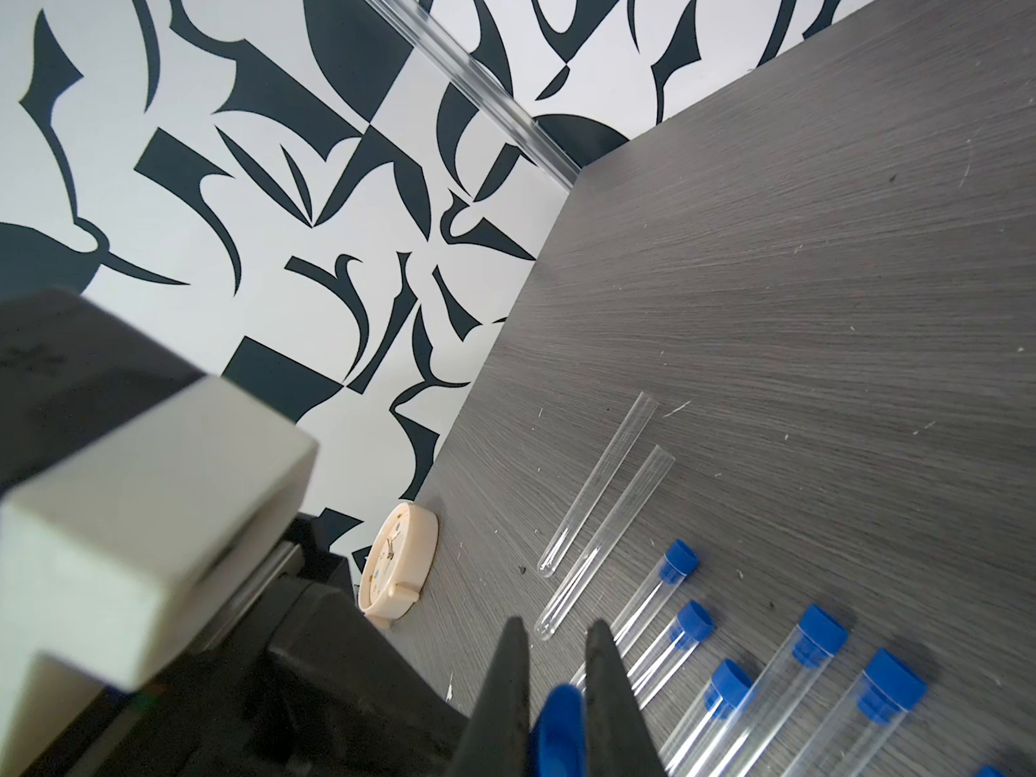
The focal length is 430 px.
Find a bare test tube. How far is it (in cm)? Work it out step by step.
Location: (644, 406)
Edges: (540, 574), (650, 396)
Span in the image = sqrt((650 - 540)^2 + (574 - 396)^2) = 209 px
Actual span ≈ 15.9 cm
Depth = focal length * actual span / span in the image = 430 * 15.9 / 209 = 32.7 cm
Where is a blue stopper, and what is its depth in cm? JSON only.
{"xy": [558, 735], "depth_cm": 6.2}
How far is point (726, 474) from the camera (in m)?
0.256
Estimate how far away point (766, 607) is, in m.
0.206
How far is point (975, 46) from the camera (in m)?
0.251
